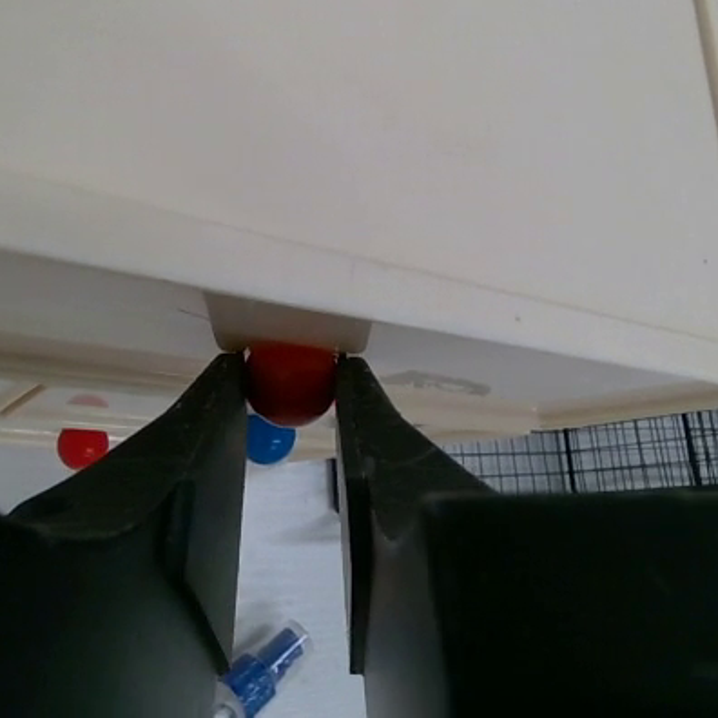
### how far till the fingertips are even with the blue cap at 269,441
About 0.020 metres, forward only.

